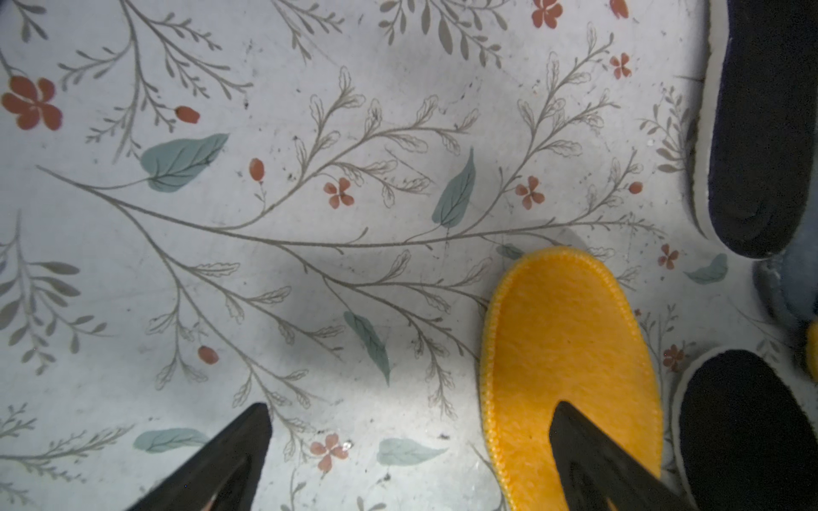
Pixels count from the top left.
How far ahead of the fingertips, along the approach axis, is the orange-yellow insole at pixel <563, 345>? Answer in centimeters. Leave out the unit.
3.9
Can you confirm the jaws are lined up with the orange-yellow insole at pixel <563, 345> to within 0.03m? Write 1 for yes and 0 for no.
0
